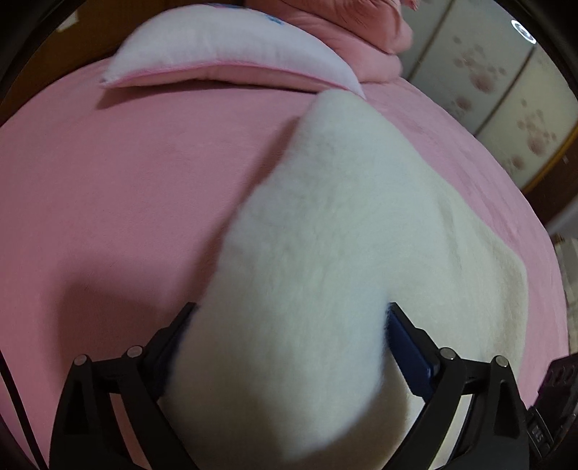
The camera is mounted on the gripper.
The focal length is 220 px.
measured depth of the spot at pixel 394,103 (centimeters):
44
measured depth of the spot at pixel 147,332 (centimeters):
9
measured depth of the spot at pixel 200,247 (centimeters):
12
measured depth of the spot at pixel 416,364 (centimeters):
7
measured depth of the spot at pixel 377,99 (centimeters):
41
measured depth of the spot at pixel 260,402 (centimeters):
7
